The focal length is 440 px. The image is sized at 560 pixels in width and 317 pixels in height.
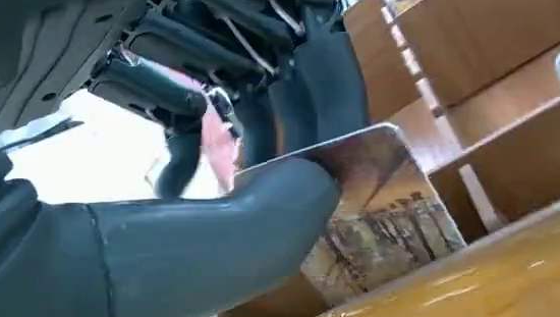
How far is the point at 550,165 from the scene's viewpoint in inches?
4.65

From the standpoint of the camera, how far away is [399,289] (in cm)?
10.8

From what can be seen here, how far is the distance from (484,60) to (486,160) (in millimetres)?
97

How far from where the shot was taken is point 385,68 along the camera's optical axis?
0.234m

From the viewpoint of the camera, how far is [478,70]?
0.201 m

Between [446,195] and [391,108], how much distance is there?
120mm

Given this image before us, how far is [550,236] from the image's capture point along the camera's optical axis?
0.306ft

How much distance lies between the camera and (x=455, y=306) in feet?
0.338

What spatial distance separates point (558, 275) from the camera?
9.4 cm

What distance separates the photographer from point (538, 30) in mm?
189

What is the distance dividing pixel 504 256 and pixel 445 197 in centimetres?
3.2

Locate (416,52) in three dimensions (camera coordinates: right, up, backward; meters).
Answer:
(0.065, 0.050, -0.204)

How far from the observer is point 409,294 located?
10.7cm

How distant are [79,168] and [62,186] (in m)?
0.037

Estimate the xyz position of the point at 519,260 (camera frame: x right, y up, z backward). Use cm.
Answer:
(5.6, -2.4, -9.6)

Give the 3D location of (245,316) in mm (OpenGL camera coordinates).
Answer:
(-12, -58, -158)
